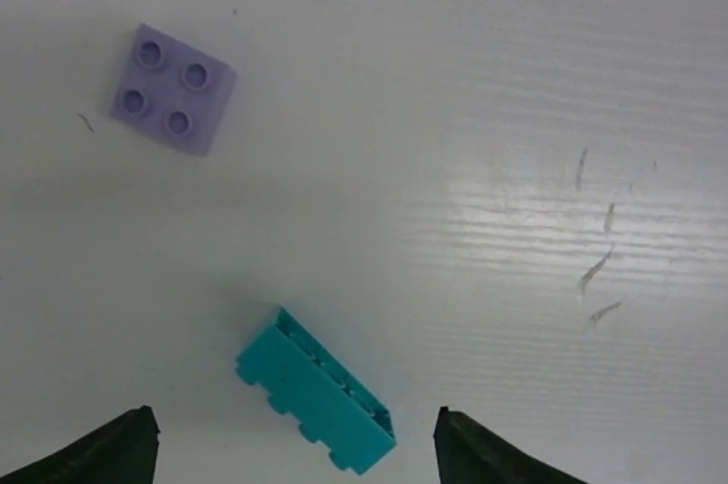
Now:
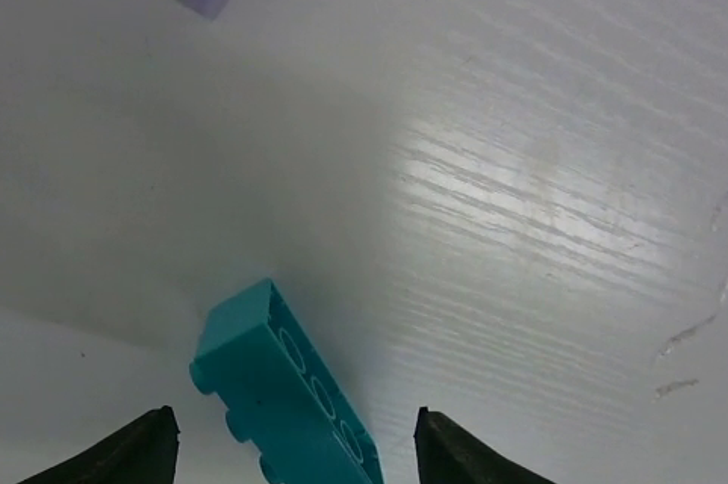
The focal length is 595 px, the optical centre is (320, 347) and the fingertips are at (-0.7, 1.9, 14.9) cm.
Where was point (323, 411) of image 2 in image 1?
[335, 384]
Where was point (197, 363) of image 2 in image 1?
[238, 360]
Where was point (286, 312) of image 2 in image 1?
[296, 324]
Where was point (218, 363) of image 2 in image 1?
[251, 360]
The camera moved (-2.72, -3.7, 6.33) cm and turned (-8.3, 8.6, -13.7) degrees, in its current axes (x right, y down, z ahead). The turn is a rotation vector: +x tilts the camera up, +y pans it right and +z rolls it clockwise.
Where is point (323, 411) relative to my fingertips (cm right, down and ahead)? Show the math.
Same point in image 1: (335, 384)
Lens distortion: small
Without the rotation = (335, 384) rotated by (8.3, -8.6, 13.7) degrees = (247, 290)
Disparity in y = 290 - 411 = -121 px
Pixels from centre = 290 - 347 = -57 px
Depth = (focal length * move down - pixels from centre * move ahead) / disparity = (595 * (-3.7) - (-57) * 6.33) / (-121) = (-2201.5 - (-360.81)) / (-121) = -1840.69 / (-121) = 15.2 cm
Right of the camera = (x - centre x) * depth / focal length = (323 - 320) * 15.2 / 595 = 0.1 cm
Down from the camera = (y - centre y) * depth / focal length = (411 - 347) * 15.2 / 595 = 1.6 cm
Offset = (right, down, depth) - fingertips = (0.1, 1.6, 15.2) - (-0.7, 1.9, 14.9) = (0.8, -0.3, 0.3) cm
If I closed now, would that point be between the fingertips? yes
